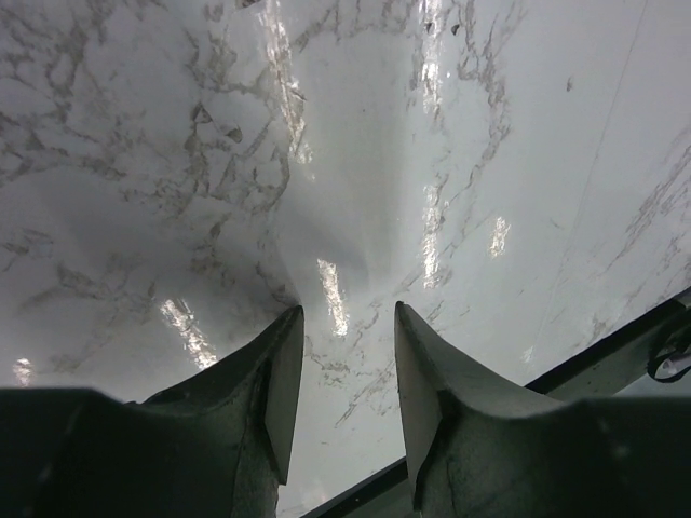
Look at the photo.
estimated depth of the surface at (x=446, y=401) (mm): 70
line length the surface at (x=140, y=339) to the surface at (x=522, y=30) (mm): 145
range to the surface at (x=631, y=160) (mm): 193
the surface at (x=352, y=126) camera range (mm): 116
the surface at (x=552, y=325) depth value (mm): 271
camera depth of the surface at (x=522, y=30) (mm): 123
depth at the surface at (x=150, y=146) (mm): 95
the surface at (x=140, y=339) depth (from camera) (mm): 127
